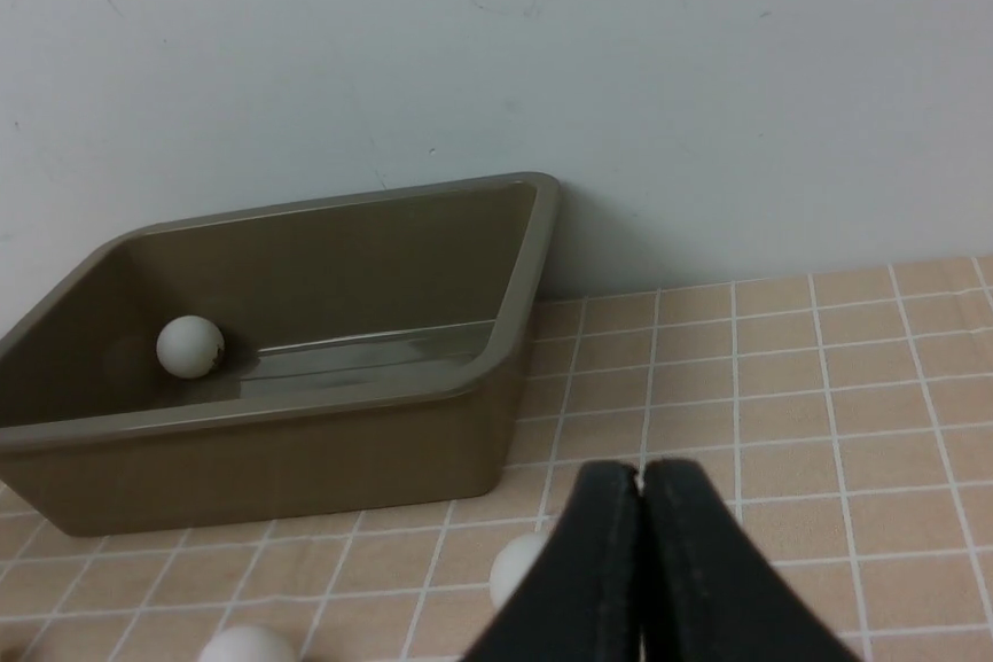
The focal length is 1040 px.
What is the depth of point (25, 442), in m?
0.481
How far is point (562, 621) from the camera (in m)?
0.081
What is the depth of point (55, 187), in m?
0.693
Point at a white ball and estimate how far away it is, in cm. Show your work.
Location: (188, 344)
Edge pixels: (167, 324), (211, 368)
Apparent size = sqrt((211 - 167)^2 + (368 - 324)^2) = 62 px
Real size: about 3.9 cm
Depth = focal length * real size / apparent size = 1040 * 3.9 / 62 = 65.4 cm
